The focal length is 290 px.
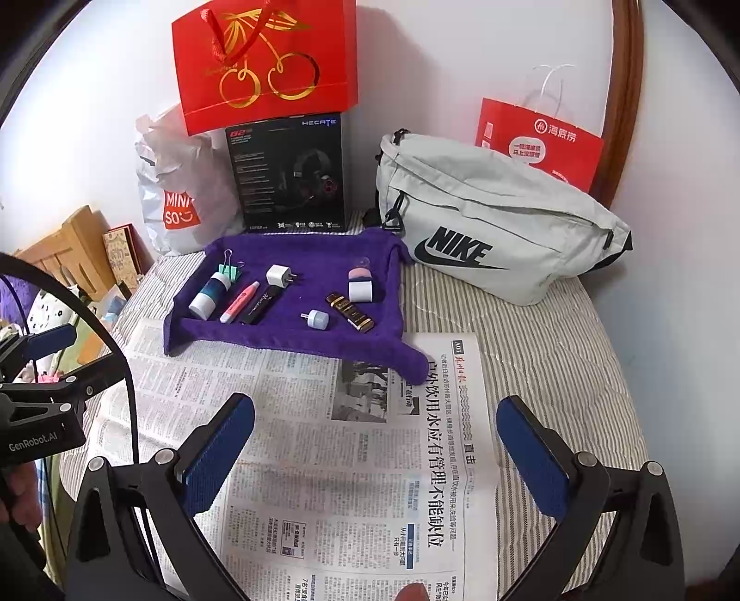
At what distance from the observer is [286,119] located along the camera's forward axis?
0.364m

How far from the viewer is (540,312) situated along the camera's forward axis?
15.81 inches

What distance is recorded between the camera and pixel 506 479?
9.45 inches

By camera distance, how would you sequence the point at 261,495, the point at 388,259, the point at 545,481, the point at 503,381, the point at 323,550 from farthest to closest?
the point at 388,259 → the point at 503,381 → the point at 261,495 → the point at 323,550 → the point at 545,481

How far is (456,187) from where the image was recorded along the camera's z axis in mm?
384

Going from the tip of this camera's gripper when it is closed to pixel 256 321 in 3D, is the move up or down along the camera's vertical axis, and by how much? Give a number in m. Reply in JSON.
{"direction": "up", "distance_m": 0.026}

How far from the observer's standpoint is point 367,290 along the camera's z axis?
38.2 cm

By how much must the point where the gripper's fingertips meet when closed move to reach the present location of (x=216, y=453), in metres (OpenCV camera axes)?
(-0.052, 0.008, -0.056)

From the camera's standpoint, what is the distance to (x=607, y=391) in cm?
30.4

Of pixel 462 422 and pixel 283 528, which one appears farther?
pixel 462 422

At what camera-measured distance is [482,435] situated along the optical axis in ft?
0.900

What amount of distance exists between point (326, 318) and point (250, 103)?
14.58 inches

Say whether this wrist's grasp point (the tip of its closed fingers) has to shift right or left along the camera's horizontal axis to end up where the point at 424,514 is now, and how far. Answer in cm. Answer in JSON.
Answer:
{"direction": "right", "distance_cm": 4.5}

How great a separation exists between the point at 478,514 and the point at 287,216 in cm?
55.4

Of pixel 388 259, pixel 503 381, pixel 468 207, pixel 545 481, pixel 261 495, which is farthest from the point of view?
pixel 388 259

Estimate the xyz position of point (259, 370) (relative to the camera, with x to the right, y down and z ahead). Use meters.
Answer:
(-0.146, 0.070, 0.331)

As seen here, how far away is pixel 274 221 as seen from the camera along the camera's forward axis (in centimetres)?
51.5

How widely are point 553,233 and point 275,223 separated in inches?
19.18

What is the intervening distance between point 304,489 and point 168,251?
21.62 inches

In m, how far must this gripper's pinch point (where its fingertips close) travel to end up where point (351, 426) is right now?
0.181

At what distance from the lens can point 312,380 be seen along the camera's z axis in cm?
32.5

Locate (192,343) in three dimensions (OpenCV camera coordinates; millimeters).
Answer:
(-269, 43, 353)

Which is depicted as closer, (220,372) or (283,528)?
(283,528)

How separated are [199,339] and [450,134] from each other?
0.567 metres

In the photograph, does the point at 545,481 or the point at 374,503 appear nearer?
the point at 545,481

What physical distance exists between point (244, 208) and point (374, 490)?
1.714 feet

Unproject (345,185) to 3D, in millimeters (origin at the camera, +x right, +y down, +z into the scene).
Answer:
(-56, -235, 478)
